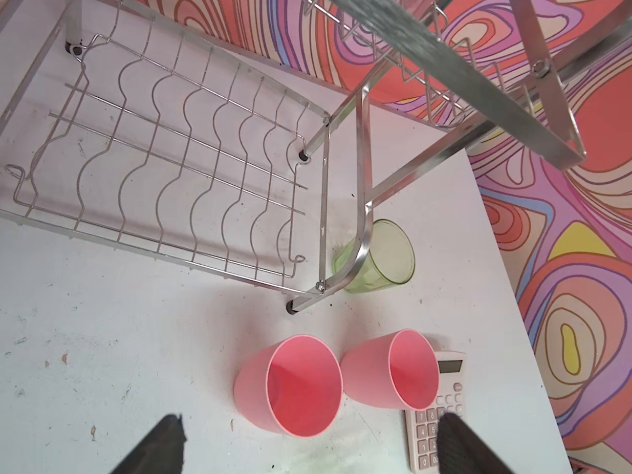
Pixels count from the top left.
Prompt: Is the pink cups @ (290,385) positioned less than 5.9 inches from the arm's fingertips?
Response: no

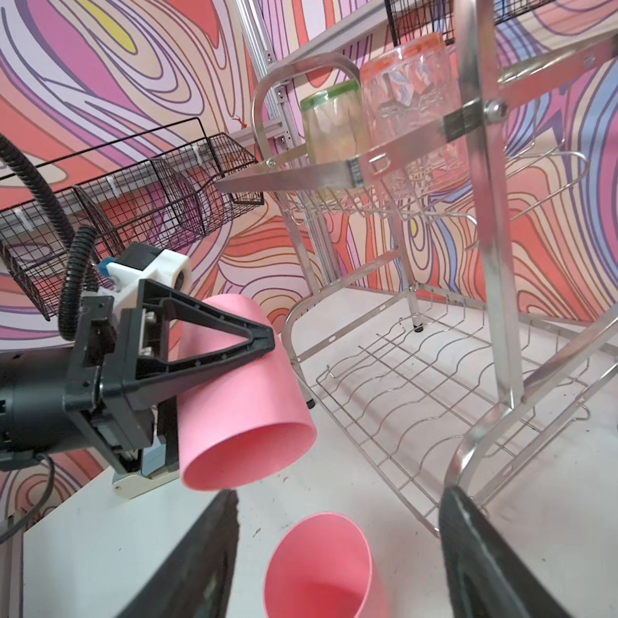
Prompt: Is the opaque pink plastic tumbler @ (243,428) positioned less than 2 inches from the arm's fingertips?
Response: no

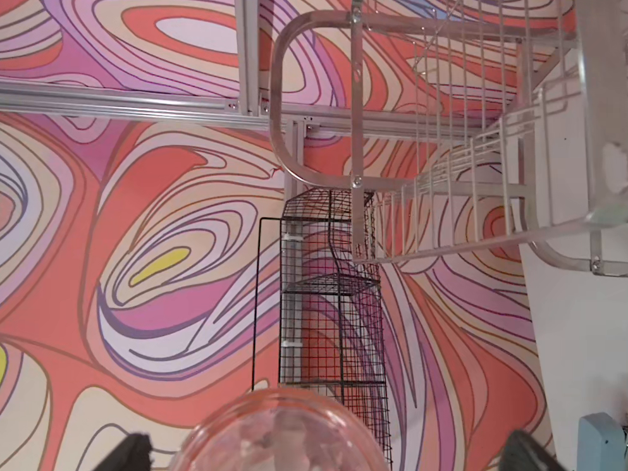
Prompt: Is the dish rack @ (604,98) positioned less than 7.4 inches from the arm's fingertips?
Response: yes

